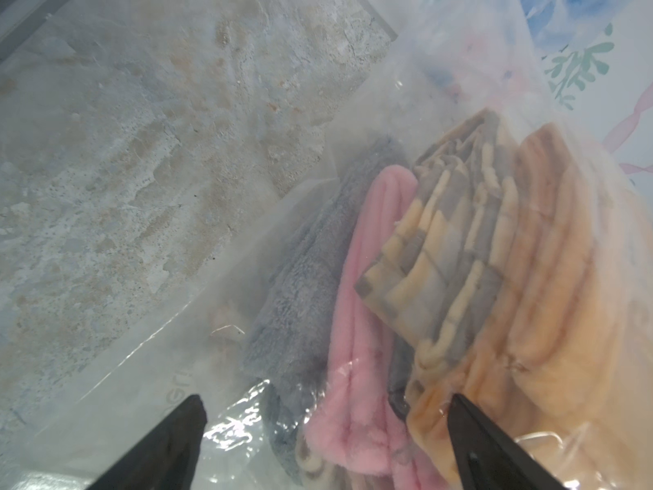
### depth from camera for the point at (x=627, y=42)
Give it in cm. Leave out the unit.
32.1

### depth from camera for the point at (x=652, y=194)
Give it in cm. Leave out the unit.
46.3

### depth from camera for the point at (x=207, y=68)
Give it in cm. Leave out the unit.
24.0

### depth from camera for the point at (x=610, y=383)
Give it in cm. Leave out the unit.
10.0

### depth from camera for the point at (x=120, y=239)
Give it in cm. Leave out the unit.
19.4

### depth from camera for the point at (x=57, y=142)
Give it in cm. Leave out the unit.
18.6

